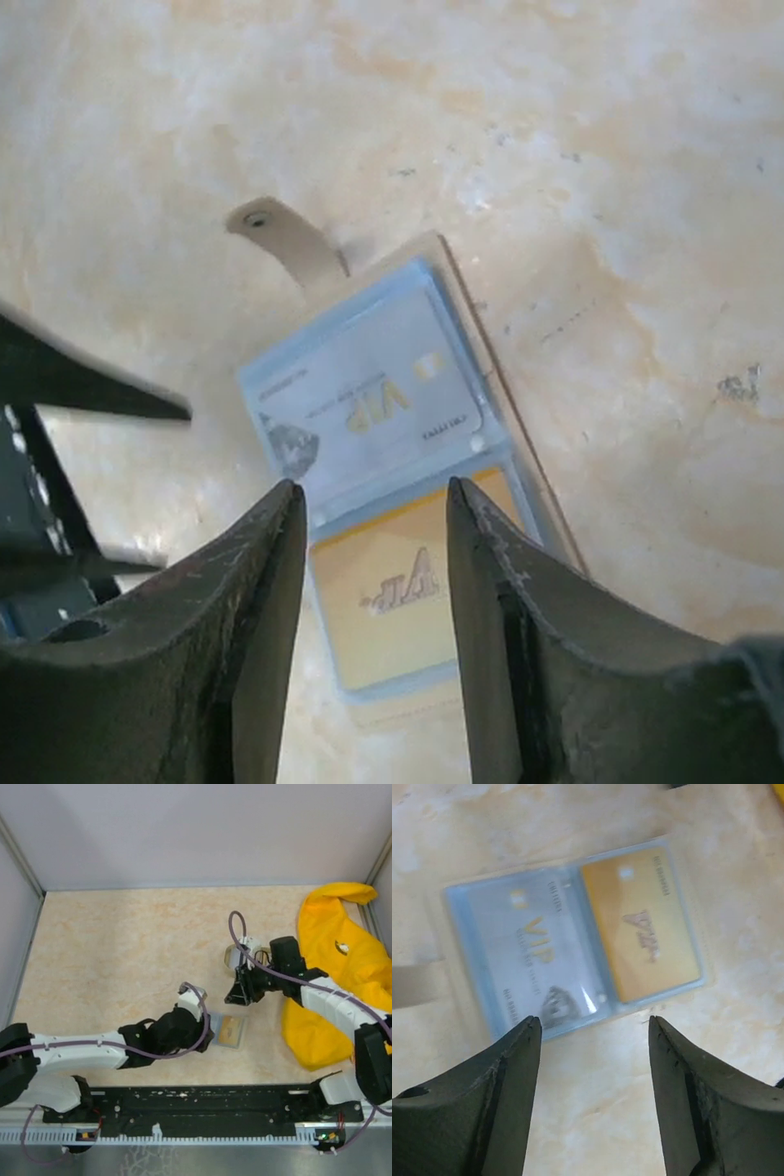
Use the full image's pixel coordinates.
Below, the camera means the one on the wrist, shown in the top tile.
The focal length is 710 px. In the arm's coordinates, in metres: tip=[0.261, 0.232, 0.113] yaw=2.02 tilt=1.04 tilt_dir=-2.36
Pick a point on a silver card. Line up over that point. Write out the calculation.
Silver card: pixel (371, 400)
Where the gripper would land: (520, 482)
Offset right in the image ≈ -0.055 m
Offset up in the image ≈ 0.029 m
Image right, in the arm's axes = (cos(yaw), sin(yaw)) = (cos(2.02), sin(2.02)) = (-0.434, 0.901)
Image up, in the arm's axes = (-sin(yaw), cos(yaw)) = (-0.901, -0.434)
Move = offset right × image right + offset up × image up = -0.055 × (-0.434, 0.901) + 0.029 × (-0.901, -0.434) = (-0.002, -0.062) m
Target = tip + move = (0.261, 0.232) + (-0.002, -0.062) = (0.259, 0.170) m
Length of the move = √((-0.002)² + (-0.062)²) = 0.062 m
Lined up to begin with (within 0.02 m)? 0.062 ≥ 0.02, so no
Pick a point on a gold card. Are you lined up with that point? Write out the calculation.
Gold card: pixel (395, 596)
Where the gripper would land: (520, 482)
Offset right in the image ≈ -0.044 m
Offset up in the image ≈ -0.040 m
Image right, in the arm's axes = (cos(yaw), sin(yaw)) = (cos(2.02), sin(2.02)) = (-0.434, 0.901)
Image up, in the arm's axes = (-sin(yaw), cos(yaw)) = (-0.901, -0.434)
Move = offset right × image right + offset up × image up = -0.044 × (-0.434, 0.901) + (-0.040) × (-0.901, -0.434) = (0.055, -0.022) m
Target = tip + move = (0.261, 0.232) + (0.055, -0.022) = (0.316, 0.210) m
Length of the move = √(0.055² + (-0.022)²) = 0.059 m
Lined up (within 0.02 m)? 0.059 ≥ 0.02, so no
